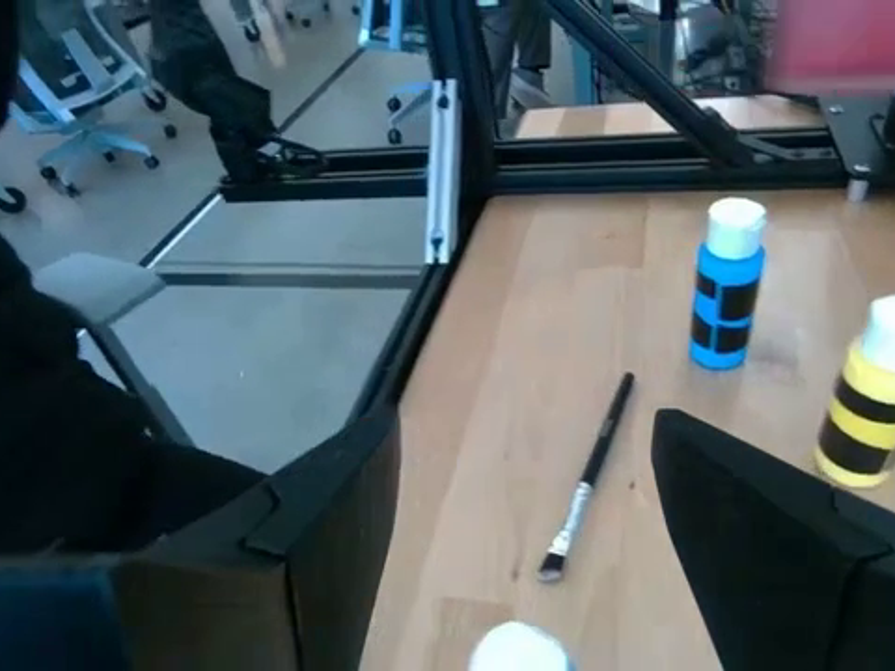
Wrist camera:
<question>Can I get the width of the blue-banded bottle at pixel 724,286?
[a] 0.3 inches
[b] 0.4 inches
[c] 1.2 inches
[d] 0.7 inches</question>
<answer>[c]</answer>
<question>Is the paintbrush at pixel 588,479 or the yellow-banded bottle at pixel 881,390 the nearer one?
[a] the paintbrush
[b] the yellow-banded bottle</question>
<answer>[b]</answer>
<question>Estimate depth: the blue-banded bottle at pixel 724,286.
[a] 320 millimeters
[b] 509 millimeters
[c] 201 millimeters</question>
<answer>[a]</answer>
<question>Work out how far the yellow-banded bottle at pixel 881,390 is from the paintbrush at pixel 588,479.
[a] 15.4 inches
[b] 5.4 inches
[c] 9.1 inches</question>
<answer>[b]</answer>
